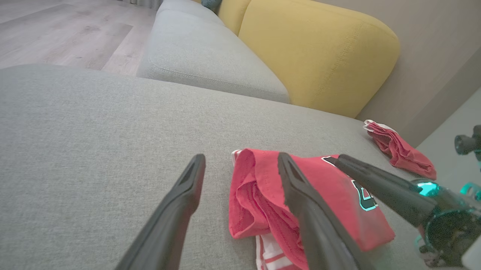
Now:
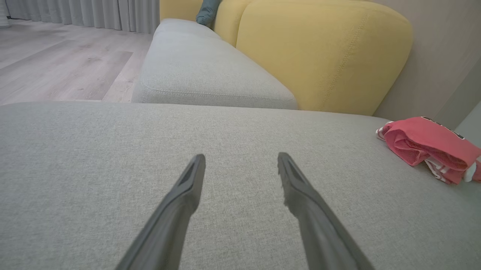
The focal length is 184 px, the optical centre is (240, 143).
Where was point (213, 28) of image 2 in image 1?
[218, 13]
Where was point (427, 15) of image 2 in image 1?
[415, 34]
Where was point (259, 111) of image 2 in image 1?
[255, 100]
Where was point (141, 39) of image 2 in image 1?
[141, 13]
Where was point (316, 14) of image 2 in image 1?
[317, 18]
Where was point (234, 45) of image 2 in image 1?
[237, 34]
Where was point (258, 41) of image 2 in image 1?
[261, 33]
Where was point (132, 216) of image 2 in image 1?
[155, 163]
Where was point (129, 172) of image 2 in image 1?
[150, 132]
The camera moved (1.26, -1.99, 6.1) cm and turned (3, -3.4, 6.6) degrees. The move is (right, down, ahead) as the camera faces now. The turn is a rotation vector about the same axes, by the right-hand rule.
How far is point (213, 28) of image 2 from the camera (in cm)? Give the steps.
Match in image 1: (218, 13)
Lens distortion: small
With the camera's turn undone = (218, 13) rotated by (-3, 3.4, -6.6) degrees = (216, 30)
Shift in x = 216 - 213 = 3 px, too small to triangulate
Depth by eye ≈ 212.7 cm
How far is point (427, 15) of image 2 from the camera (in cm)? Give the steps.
Match in image 1: (415, 34)
Lens distortion: too large to triangulate
Depth by eye ≈ 56.7 cm
